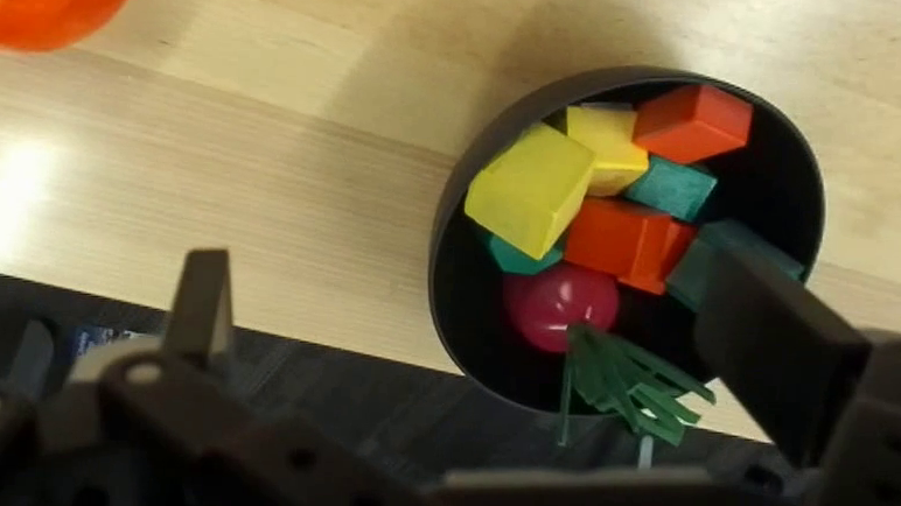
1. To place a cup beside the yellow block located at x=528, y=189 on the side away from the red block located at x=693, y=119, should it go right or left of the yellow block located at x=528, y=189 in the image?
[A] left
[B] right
A
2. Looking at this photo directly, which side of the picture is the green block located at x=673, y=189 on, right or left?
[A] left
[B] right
B
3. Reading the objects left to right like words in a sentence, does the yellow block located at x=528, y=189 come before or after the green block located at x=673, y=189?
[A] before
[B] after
A
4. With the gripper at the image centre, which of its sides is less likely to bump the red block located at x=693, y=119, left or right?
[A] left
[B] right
A
